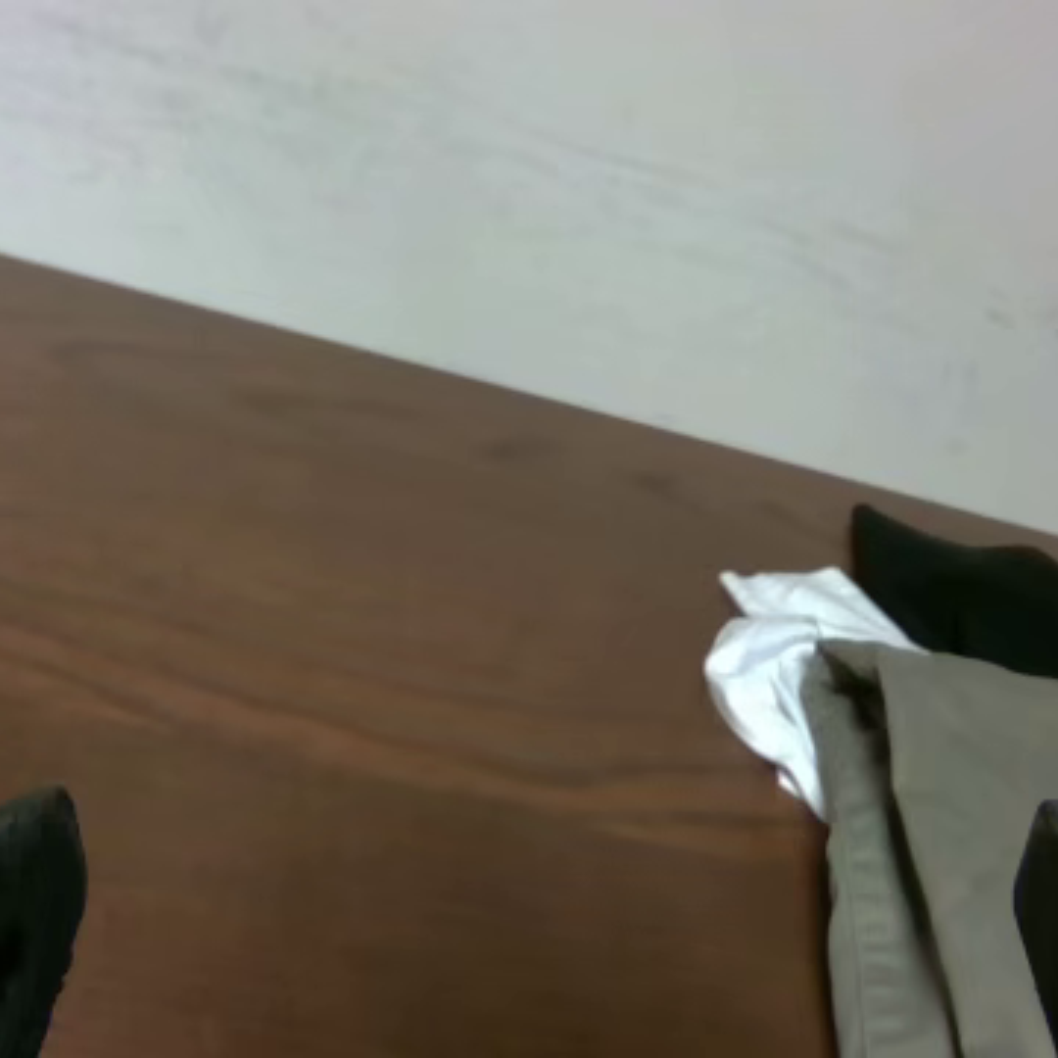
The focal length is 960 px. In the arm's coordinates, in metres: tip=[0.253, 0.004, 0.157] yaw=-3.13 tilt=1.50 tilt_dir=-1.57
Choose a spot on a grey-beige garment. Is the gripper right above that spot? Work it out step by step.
Grey-beige garment: pixel (1012, 739)
Where the gripper would land: below the image
Error right in the image ≈ 0.188 m
Error up in the image ≈ 0.189 m
Image right, in the arm's axes = (cos(yaw), sin(yaw)) = (cos(-3.13), sin(-3.13)) = (-1.000, -0.012)
Image up, in the arm's axes = (-sin(yaw), cos(yaw)) = (0.012, -1.000)
Move = error right · image right + error up · image up = 0.188 · (-1.000, -0.012) + 0.189 · (0.012, -1.000) = (-0.186, -0.191) m
Goal = tip + move = (0.253, 0.004) + (-0.186, -0.191) = (0.067, -0.187) m
Distance to move = √((-0.186)² + (-0.191)²) = 0.267 m
Lined up (within 0.02 m)? 0.267 ≥ 0.02, so no
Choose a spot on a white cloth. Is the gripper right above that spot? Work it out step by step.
White cloth: pixel (803, 606)
Where the gripper would land: below the image
Error right in the image ≈ 0.158 m
Error up in the image ≈ 0.320 m
Image right, in the arm's axes = (cos(yaw), sin(yaw)) = (cos(-3.13), sin(-3.13)) = (-1.000, -0.012)
Image up, in the arm's axes = (-sin(yaw), cos(yaw)) = (0.012, -1.000)
Move = error right · image right + error up · image up = 0.158 · (-1.000, -0.012) + 0.320 · (0.012, -1.000) = (-0.154, -0.322) m
Goal = tip + move = (0.253, 0.004) + (-0.154, -0.322) = (0.099, -0.318) m
Distance to move = √((-0.154)² + (-0.322)²) = 0.357 m
Lined up (within 0.02 m)? 0.357 ≥ 0.02, so no
